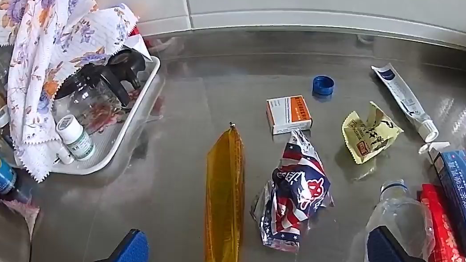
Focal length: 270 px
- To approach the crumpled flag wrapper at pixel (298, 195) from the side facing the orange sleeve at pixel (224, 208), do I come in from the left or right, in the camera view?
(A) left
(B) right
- (A) left
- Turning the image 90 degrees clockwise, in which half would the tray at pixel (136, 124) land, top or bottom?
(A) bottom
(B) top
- (B) top
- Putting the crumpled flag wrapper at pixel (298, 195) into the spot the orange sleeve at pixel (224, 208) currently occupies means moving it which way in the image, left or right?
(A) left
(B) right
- (A) left
